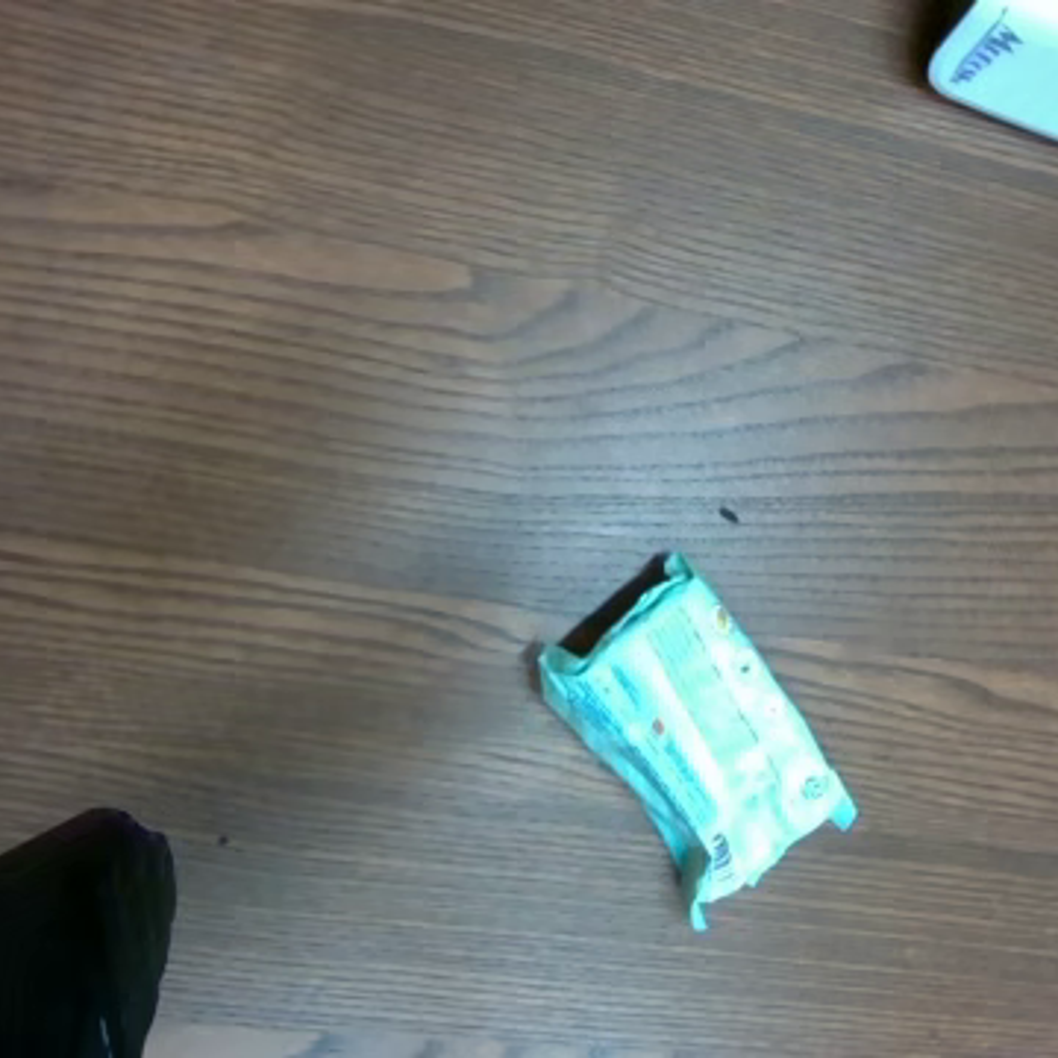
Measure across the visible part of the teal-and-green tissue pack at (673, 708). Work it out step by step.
True span ≈ 11.4 cm
Opposite edges: (605, 603), (774, 862)
Span in pixels = √((774 - 605)² + (862 - 603)²) = 309 px
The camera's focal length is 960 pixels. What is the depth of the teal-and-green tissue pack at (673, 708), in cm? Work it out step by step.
Distance from the camera = focal length × true span / span in pixels = 960 × 11.4 / 309 = 35.4 cm
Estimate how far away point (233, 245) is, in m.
0.338
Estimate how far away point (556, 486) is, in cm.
36.0
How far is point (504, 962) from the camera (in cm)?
35.5
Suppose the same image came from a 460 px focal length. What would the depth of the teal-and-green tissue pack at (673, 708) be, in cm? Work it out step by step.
Distance from the camera = focal length × true span / span in pixels = 460 × 11.4 / 309 = 17.0 cm
